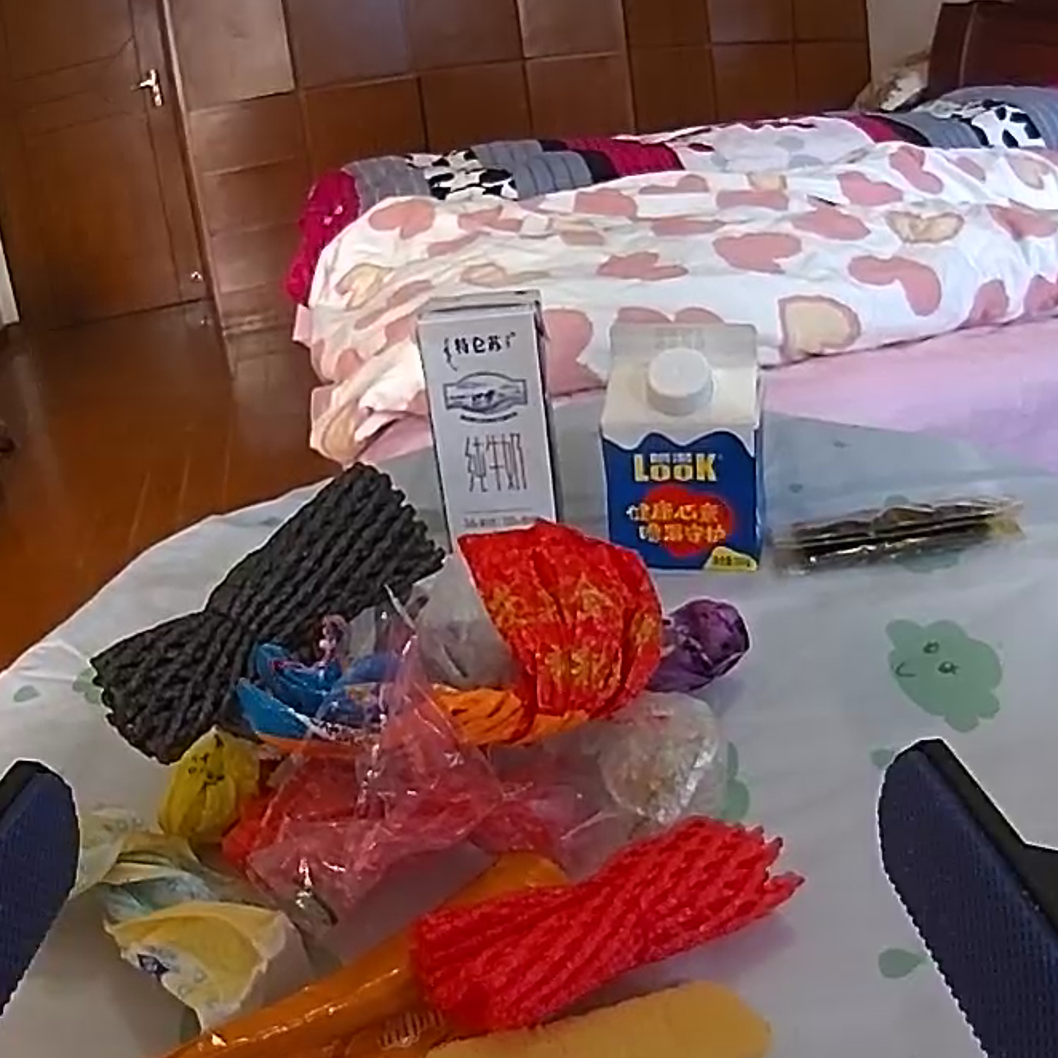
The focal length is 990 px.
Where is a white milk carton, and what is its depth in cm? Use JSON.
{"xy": [485, 411], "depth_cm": 45.4}
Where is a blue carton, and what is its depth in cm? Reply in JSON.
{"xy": [684, 443], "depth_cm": 43.8}
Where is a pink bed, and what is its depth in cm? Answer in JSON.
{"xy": [804, 267], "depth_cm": 112.5}
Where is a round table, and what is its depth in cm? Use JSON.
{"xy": [1044, 715], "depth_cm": 31.7}
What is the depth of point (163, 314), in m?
3.951
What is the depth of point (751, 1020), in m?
0.217
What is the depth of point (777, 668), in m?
0.378
